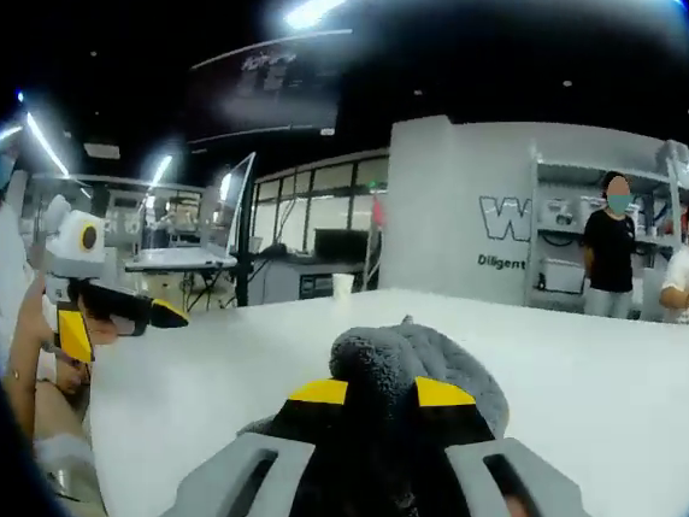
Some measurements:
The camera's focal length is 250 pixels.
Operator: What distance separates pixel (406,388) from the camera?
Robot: 0.3 ft
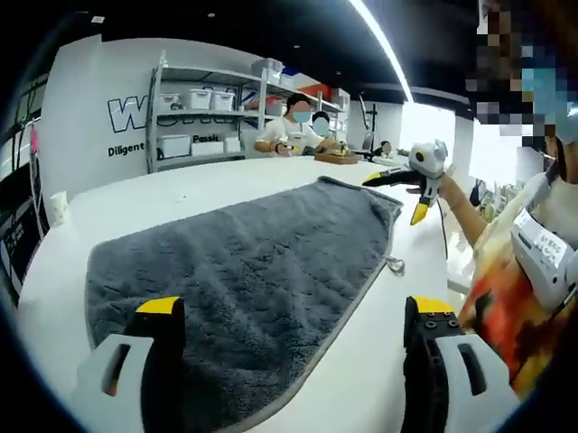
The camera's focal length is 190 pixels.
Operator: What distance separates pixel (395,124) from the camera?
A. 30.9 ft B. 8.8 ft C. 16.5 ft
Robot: C
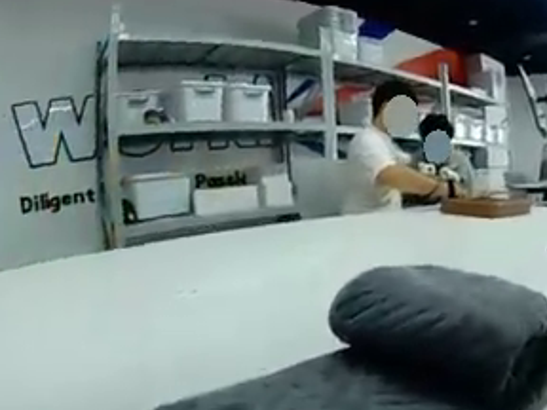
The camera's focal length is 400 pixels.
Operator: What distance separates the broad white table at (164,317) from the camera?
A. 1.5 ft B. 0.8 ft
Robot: A
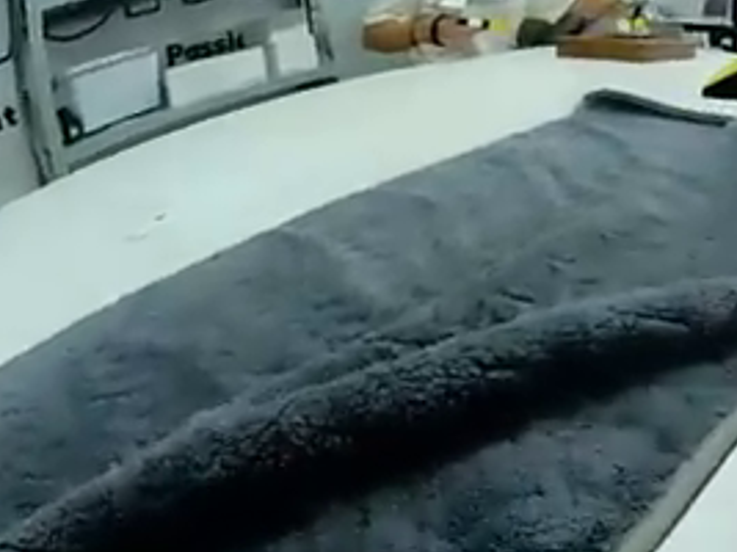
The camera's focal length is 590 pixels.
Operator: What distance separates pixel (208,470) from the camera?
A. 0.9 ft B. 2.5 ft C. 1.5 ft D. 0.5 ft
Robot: D
